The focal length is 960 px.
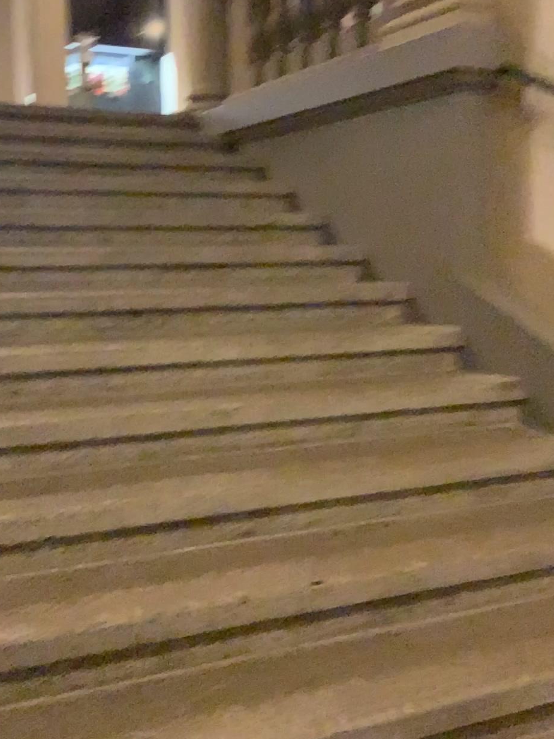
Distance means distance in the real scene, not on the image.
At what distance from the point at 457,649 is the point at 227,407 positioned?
1051 mm

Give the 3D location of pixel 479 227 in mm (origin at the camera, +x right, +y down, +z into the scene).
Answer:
(757, -534, 3597)

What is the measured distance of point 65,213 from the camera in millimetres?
3944

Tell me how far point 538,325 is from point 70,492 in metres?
1.77

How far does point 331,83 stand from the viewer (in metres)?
4.04

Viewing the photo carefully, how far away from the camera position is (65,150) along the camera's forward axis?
15.5ft

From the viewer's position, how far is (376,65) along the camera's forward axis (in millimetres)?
3718

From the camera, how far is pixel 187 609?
7.01 feet

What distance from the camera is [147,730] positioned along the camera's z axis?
1849 millimetres

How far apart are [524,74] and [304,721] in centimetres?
241

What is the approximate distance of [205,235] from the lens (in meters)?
4.02

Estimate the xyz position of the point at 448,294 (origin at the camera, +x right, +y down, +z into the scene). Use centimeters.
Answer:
(64, -28, 362)

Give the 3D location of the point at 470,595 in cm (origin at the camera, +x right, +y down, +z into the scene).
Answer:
(49, 58, 251)

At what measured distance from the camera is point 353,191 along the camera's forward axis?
4079 millimetres

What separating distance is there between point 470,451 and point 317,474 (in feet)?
1.65

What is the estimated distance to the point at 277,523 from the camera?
2.54m
